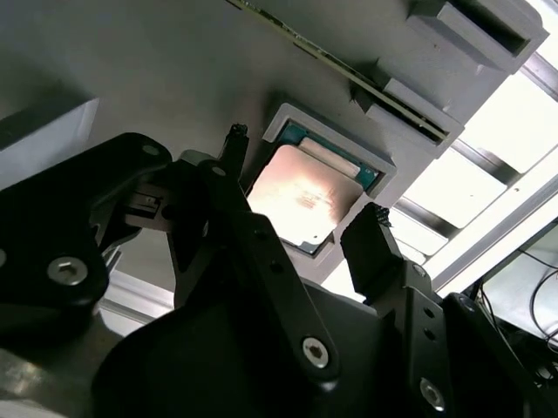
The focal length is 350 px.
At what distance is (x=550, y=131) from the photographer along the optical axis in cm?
15.7

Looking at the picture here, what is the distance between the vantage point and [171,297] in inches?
8.67

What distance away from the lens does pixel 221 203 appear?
96 mm

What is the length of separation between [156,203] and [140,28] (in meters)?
0.08

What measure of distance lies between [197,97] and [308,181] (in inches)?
2.29

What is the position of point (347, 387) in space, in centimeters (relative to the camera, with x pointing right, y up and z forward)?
(1.3, -3.4, 6.4)

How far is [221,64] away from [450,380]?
128 millimetres

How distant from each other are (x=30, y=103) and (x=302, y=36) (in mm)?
119

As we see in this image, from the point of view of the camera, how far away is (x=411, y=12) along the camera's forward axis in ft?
0.41

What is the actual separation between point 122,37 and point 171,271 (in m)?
0.12

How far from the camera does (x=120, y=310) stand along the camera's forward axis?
0.750 feet

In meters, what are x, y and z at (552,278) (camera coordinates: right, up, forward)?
(0.921, -0.238, 1.146)

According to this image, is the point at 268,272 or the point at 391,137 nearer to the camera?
the point at 268,272

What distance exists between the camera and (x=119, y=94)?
144 mm

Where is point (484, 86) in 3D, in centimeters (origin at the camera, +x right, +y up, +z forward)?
(8.4, 4.9, 13.9)

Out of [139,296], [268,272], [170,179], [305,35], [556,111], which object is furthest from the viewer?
[139,296]

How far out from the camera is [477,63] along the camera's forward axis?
13.4 cm

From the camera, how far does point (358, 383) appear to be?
0.219 feet

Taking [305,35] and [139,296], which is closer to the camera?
[305,35]

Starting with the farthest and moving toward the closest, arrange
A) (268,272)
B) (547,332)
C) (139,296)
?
1. (547,332)
2. (139,296)
3. (268,272)

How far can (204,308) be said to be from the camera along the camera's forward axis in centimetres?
7.0

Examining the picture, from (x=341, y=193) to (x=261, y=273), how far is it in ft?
0.28
